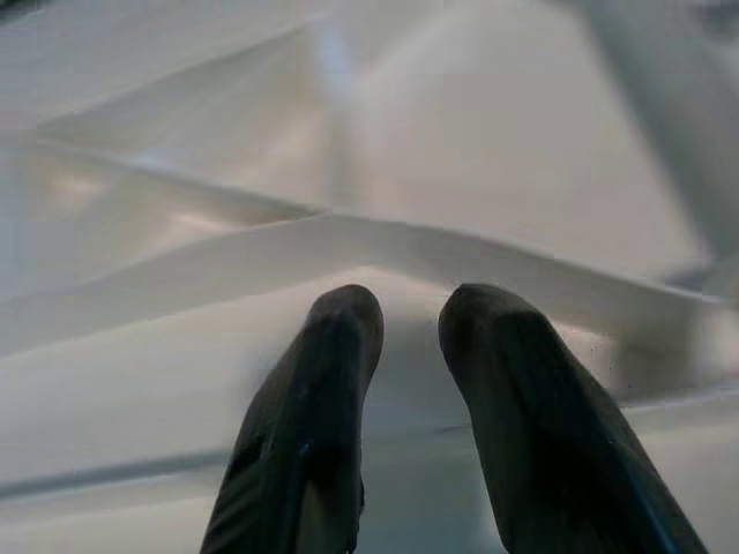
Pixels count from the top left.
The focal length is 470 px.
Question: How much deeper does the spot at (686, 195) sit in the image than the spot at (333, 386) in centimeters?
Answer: 5.8 cm.

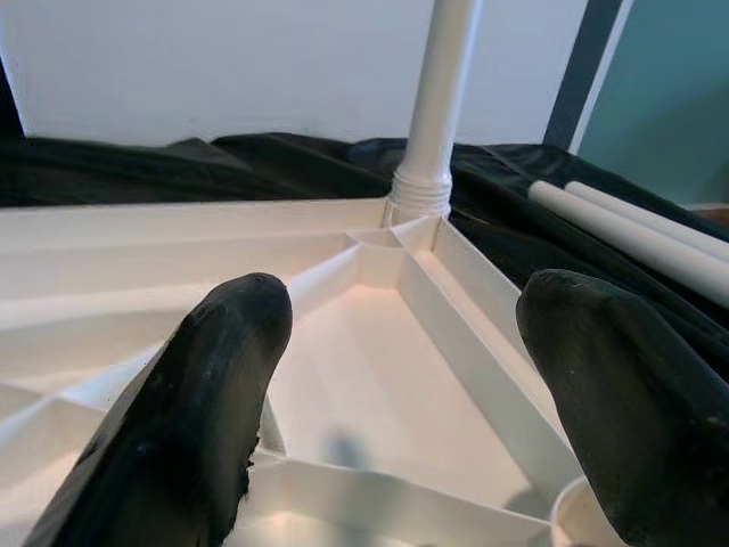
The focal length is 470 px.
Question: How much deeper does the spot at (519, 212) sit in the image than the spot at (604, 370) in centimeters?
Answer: 38.2 cm.

